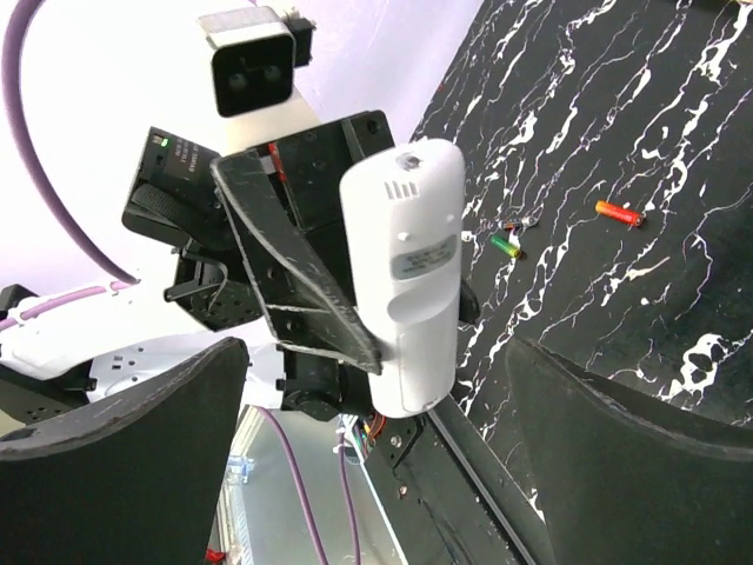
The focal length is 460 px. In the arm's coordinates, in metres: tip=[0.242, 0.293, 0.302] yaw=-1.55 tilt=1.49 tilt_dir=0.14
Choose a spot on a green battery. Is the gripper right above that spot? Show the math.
Green battery: pixel (498, 241)
Spot straight below the gripper: (735, 455)
Gap right in the picture ≈ -0.137 m
Gap up in the picture ≈ 0.248 m
Picture right, in the arm's axes = (cos(yaw), sin(yaw)) = (cos(-1.55), sin(-1.55)) = (0.021, -1.000)
Picture up, in the arm's axes = (-sin(yaw), cos(yaw)) = (1.000, 0.021)
Move = gap right × picture right + gap up × picture up = -0.137 × (0.021, -1.000) + 0.248 × (1.000, 0.021) = (0.245, 0.142) m
Goal = tip + move = (0.242, 0.293) + (0.245, 0.142) = (0.487, 0.435) m
Length of the move = √(0.245² + 0.142²) = 0.283 m
Lined up (within 0.02 m)? 0.283 ≥ 0.02, so no
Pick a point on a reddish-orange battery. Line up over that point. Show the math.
Reddish-orange battery: pixel (628, 217)
Spot straight below the gripper: (735, 455)
Gap right in the picture ≈ -0.004 m
Gap up in the picture ≈ 0.193 m
Picture right, in the arm's axes = (cos(yaw), sin(yaw)) = (cos(-1.55), sin(-1.55)) = (0.021, -1.000)
Picture up, in the arm's axes = (-sin(yaw), cos(yaw)) = (1.000, 0.021)
Move = gap right × picture right + gap up × picture up = -0.004 × (0.021, -1.000) + 0.193 × (1.000, 0.021) = (0.193, 0.008) m
Goal = tip + move = (0.242, 0.293) + (0.193, 0.008) = (0.435, 0.301) m
Length of the move = √(0.193² + 0.008²) = 0.193 m
Lined up before the move (within 0.02 m)? 0.193 ≥ 0.02, so no
